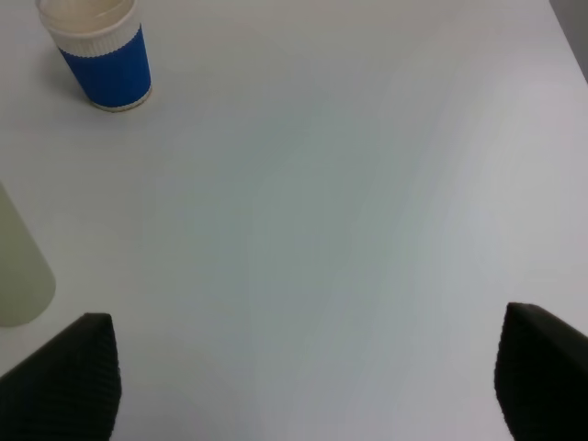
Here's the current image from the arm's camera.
1. How far must you still advance to be level with the blue-banded cup, in millimeters? Use a full sentence.
The axial distance from the jaws to the blue-banded cup is 346mm.
2. what in-plane offset gets the end effector aligned with the blue-banded cup in the wrist cam view
(Unit: millimeters) Use a full sentence.
In the wrist camera view, aligning the jaws with the blue-banded cup takes a move of 151mm left and 30mm up.
